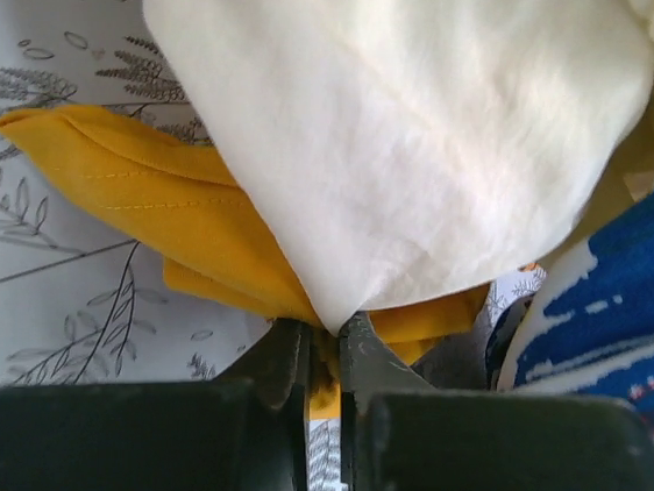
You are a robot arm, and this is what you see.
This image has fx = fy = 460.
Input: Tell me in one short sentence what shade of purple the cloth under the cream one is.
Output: The cloth under the cream one isn't purple; it's mustard yellow.
Input: How far apart, point to point, are the cream cloth seen at column 399, row 118 and the point seen at column 51, row 315, in meters?
Output: About 0.098 m, straight-line.
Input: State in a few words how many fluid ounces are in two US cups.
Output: 16 fluid ounces
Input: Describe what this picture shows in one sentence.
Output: A dark two-fingered gripper is at a cream cloth and a mustard-yellow cloth, over a white surface printed with dark leafy sprigs, with a blue and white fabric at the right.
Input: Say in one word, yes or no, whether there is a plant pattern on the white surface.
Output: Yes
